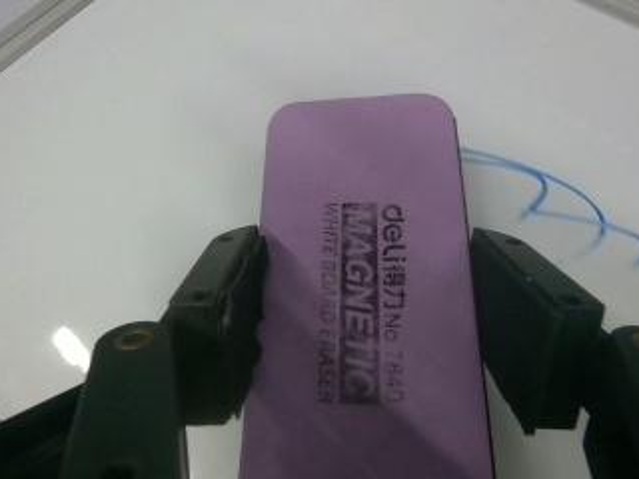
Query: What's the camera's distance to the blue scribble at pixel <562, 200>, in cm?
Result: Its depth is about 13 centimetres.
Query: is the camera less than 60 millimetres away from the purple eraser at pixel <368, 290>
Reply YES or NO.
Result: NO
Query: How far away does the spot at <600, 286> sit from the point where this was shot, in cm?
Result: 12 centimetres, roughly.
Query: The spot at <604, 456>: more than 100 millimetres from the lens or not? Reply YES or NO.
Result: NO
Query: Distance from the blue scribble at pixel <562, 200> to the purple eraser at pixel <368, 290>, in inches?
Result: The distance is about 3 inches.
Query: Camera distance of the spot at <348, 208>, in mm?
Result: Estimated at 92 millimetres.
